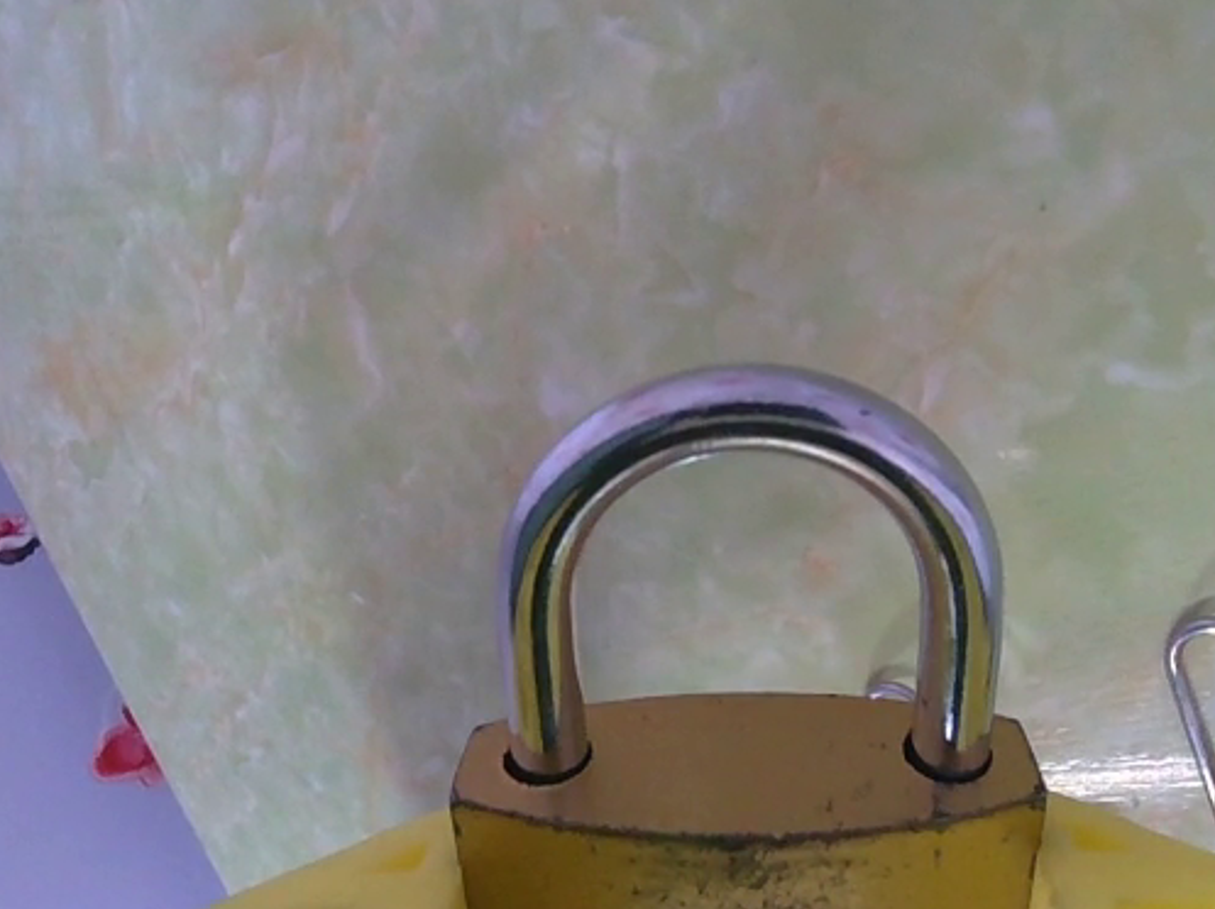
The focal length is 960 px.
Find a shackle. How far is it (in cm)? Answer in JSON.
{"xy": [749, 406], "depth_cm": 6.9}
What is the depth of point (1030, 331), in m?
0.235
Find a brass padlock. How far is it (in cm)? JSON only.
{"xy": [754, 876], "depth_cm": 7.2}
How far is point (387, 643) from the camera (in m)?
0.432
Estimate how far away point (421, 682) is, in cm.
42.8
